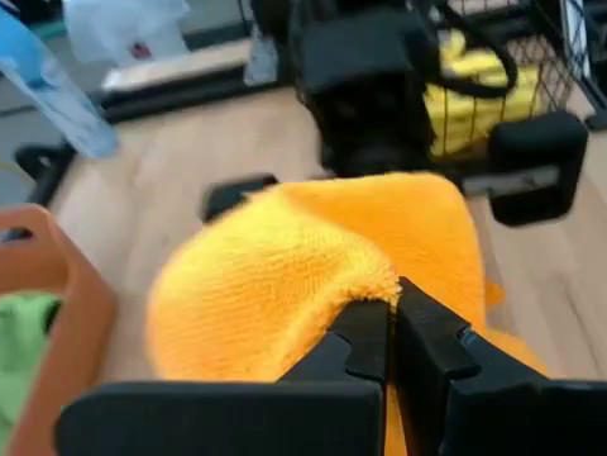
need distance the spot at column 586, row 172 to the spot at column 46, row 404
I need it in centimetres. -> 54.7 cm
Seen from the camera, which is farther off, the spot at column 46, row 404 or the spot at column 363, row 262? -> The spot at column 46, row 404
Tell me the distance from the viewpoint to the spot at column 109, row 433. I need it in centimetres. -> 3.9 cm
Estimate the distance from the camera to the spot at column 527, row 160. I need it in centimetres. -> 17.9 cm
Are the camera and the spot at column 171, row 141 less than 100 cm apart? -> Yep
Has the spot at column 586, row 172 got more than 60 cm of space between it and the camera? -> Nope
